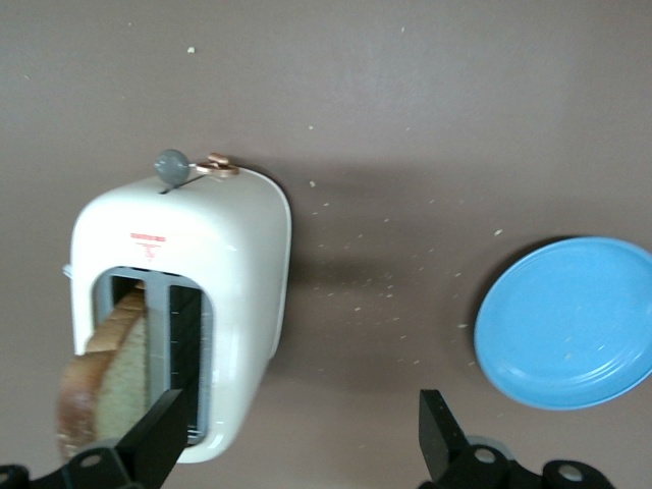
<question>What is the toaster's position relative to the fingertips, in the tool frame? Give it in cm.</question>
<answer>left: 7.2, up: 6.0, forward: 9.7</answer>
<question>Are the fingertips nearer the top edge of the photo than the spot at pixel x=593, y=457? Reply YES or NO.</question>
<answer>YES</answer>
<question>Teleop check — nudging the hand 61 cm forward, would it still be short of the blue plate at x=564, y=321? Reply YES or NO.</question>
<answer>NO</answer>
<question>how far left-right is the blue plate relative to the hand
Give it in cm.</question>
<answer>right: 26.3</answer>
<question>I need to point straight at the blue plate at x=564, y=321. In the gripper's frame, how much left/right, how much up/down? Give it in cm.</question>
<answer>right: 26.3, down: 3.8</answer>
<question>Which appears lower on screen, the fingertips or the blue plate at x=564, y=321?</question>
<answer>the fingertips</answer>
